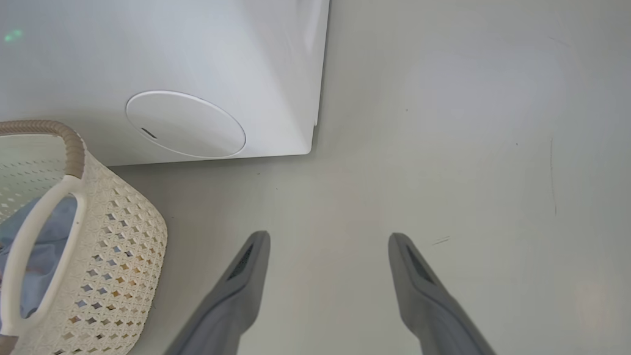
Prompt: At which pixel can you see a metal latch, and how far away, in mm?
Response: metal latch not visible

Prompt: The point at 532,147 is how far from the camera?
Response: 286 mm

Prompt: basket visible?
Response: yes

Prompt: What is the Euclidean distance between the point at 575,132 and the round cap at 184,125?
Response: 369 mm

